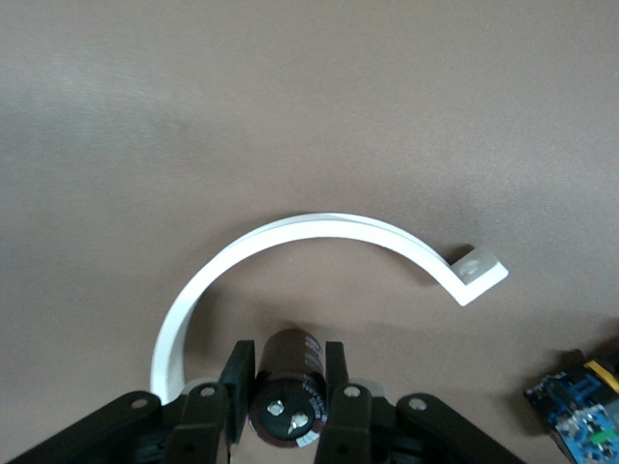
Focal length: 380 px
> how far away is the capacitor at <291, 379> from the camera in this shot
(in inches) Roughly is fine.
It's roughly 5 inches from the lens.
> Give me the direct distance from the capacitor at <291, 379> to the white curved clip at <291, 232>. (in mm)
approx 58 millimetres
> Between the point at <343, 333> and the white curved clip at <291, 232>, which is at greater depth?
Probably the point at <343, 333>.
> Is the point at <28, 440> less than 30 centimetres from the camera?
Yes
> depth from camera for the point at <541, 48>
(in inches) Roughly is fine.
I'd estimate 6 inches.
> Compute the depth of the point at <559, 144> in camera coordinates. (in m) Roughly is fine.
Roughly 0.17 metres from the viewpoint.
